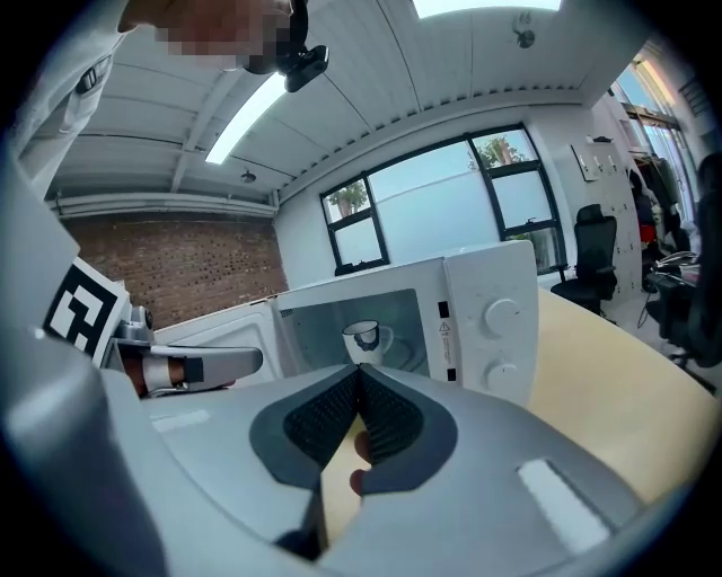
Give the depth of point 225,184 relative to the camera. The camera is 206.7 centimeters from point 225,184.
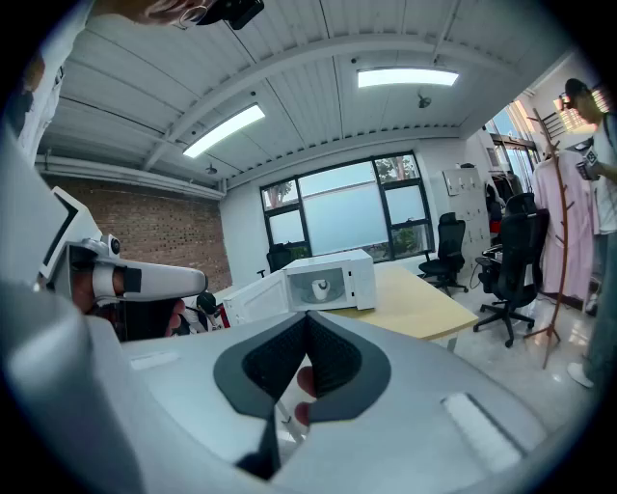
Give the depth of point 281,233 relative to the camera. The camera is 334.7 centimeters from point 281,233.
